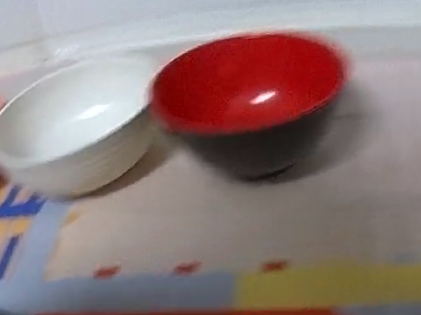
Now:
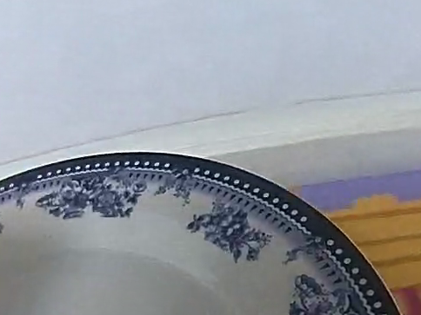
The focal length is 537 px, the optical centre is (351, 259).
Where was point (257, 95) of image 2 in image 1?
out of view
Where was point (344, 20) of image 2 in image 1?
out of view
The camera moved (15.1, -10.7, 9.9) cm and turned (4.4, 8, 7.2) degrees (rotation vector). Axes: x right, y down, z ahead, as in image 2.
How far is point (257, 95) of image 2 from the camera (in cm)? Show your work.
In image 1: out of view, so can't triangulate
Estimated depth: about 32.2 cm
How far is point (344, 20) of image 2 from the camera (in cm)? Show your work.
In image 1: out of view, so can't triangulate
Estimated depth: about 30.1 cm
